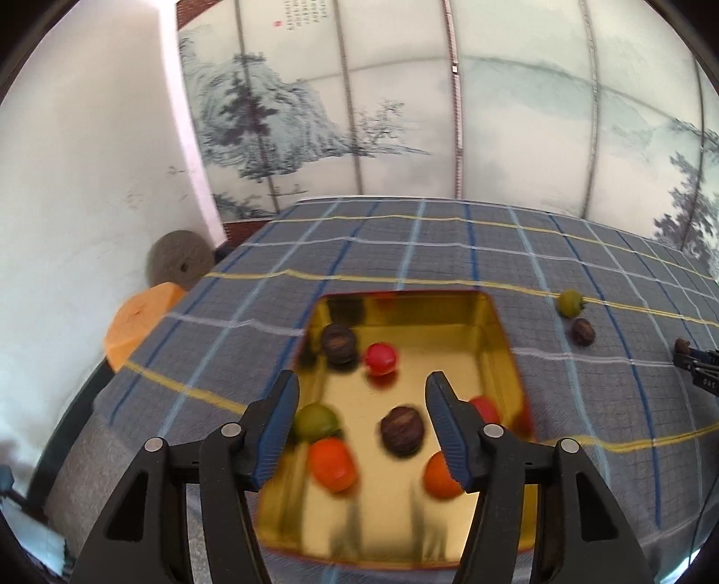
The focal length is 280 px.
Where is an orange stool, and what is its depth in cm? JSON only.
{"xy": [135, 319], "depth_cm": 65.8}
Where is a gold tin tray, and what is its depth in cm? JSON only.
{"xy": [385, 526], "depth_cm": 15.0}
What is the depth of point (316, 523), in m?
0.155
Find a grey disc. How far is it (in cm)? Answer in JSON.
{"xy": [180, 256], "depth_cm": 134.4}
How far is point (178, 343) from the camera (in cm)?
32.1
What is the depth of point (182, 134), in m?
1.189
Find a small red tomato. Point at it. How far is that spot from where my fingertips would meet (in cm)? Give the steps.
Where the fingertips would meet: pixel (360, 375), depth ≈ 13.1 cm
Small red tomato: pixel (380, 357), depth ≈ 24.3 cm
Ahead = object depth - fingertip depth = 24.3 - 13.1 = 11.2 cm
Right of the fingertips ≈ 1.8 cm
Down from the fingertips ≈ 1.4 cm
Straight-line distance = sqrt(ahead^2 + right^2 + down^2) = sqrt(11.2^2 + 1.8^2 + 1.4^2) = 11.4 cm
